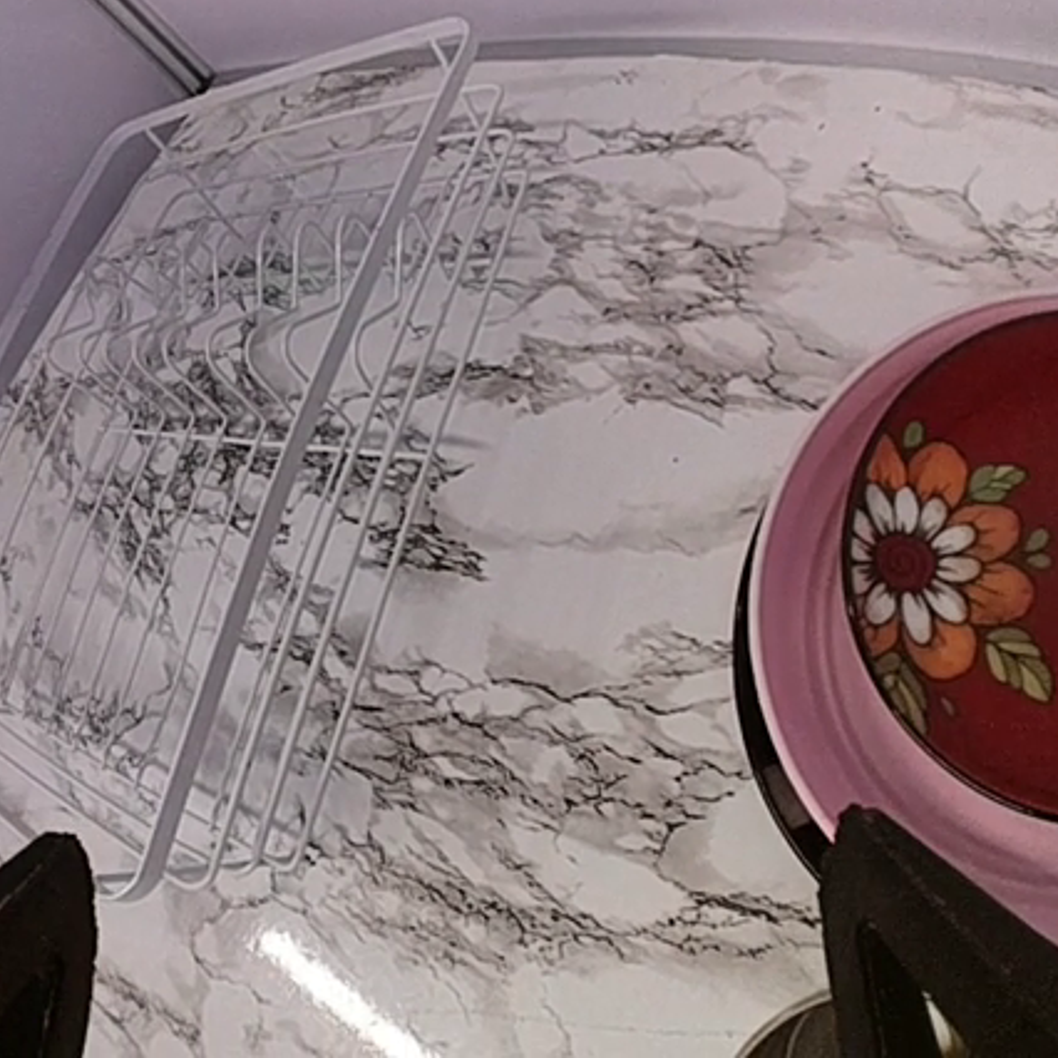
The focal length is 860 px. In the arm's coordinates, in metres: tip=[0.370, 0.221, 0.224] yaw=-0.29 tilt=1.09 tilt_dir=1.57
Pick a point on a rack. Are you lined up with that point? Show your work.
Rack: at (135, 609)
Where the gripper would land if lowered vertically: (755, 894)
Gap right in the picture: about -0.330 m
Gap up in the picture: about 0.170 m
Picture right, in the arm's axes = (cos(yaw), sin(yaw)) = (cos(-0.29), sin(-0.29)) = (0.958, -0.286)
Picture up, in the arm's axes = (-sin(yaw), cos(yaw)) = (0.286, 0.958)
Move = gap right * picture right + gap up * picture up = -0.330 * (0.958, -0.286) + 0.170 * (0.286, 0.958) = (-0.268, 0.257) m
New position = tip + move = (0.370, 0.221) + (-0.268, 0.257) = (0.102, 0.478) m
Distance to move = sqrt((-0.268)^2 + 0.257^2) = 0.371 m
Lined up (within 0.02 m)? 0.371 >= 0.02, so no
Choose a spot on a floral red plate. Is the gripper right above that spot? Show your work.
Floral red plate: at (1051, 517)
Where the gripper would land if lowered vertically: (755, 894)
Gap right in the picture: about 0.116 m
Gap up in the picture: about 0.088 m
Picture right, in the arm's axes = (cos(yaw), sin(yaw)) = (cos(-0.29), sin(-0.29)) = (0.958, -0.286)
Picture up, in the arm's axes = (-sin(yaw), cos(yaw)) = (0.286, 0.958)
Move = gap right * picture right + gap up * picture up = 0.116 * (0.958, -0.286) + 0.088 * (0.286, 0.958) = (0.136, 0.051) m
New position = tip + move = (0.370, 0.221) + (0.136, 0.051) = (0.506, 0.272) m
Distance to move = sqrt(0.136^2 + 0.051^2) = 0.145 m
Lined up (within 0.02 m)? 0.145 >= 0.02, so no
